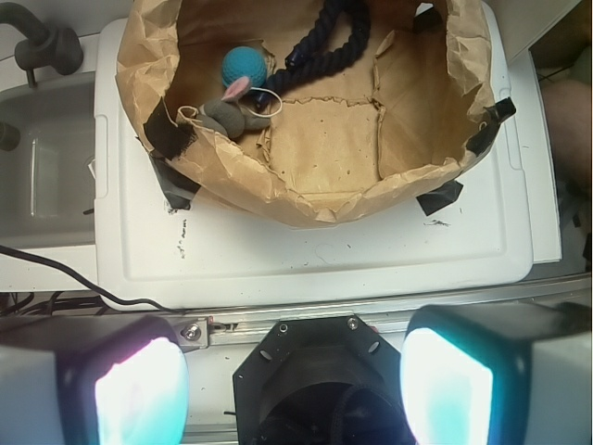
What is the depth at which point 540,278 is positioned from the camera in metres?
0.273

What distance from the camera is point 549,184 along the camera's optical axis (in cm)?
27.3

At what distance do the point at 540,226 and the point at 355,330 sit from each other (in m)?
0.205

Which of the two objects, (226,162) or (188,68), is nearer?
(226,162)

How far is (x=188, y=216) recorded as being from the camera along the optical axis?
28.3 cm

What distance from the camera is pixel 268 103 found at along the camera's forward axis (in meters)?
0.279

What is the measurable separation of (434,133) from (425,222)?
0.082 meters

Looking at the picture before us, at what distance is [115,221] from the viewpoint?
284 mm

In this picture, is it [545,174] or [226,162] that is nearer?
[226,162]

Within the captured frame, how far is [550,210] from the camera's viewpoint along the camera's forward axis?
0.271 metres

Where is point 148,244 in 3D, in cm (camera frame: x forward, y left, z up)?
(28.3, 12.4, -1.6)

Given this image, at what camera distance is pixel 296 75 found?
0.906 ft

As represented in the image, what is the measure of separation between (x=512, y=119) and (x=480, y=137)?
0.178 m

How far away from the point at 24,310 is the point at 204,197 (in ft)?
0.739

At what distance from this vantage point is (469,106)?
0.190 m

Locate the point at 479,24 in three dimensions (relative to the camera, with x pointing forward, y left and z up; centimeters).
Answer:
(18.1, -12.7, 13.0)

